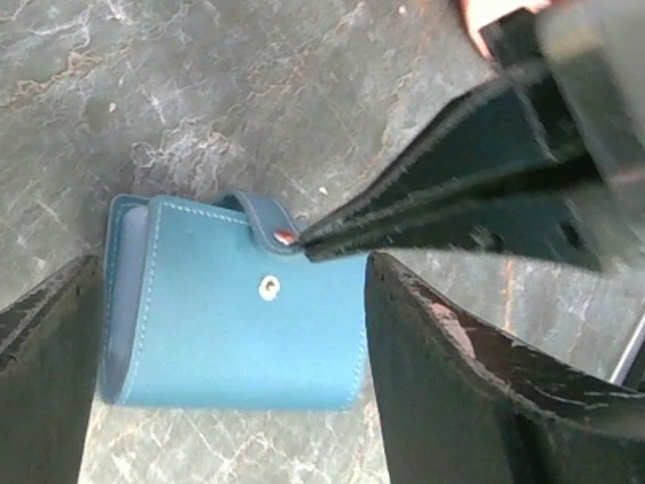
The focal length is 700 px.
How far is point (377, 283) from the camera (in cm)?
13.5
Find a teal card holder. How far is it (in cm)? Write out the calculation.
Position in the image: (237, 327)
Edges: (231, 409), (237, 192)
Size in the image = sqrt((237 - 231)^2 + (409 - 192)^2) = 217 px
Actual size ≈ 8.1 cm
Depth = focal length * actual size / size in the image = 700 * 8.1 / 217 = 26.1 cm
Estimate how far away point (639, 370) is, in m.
0.454
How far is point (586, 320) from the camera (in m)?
0.436
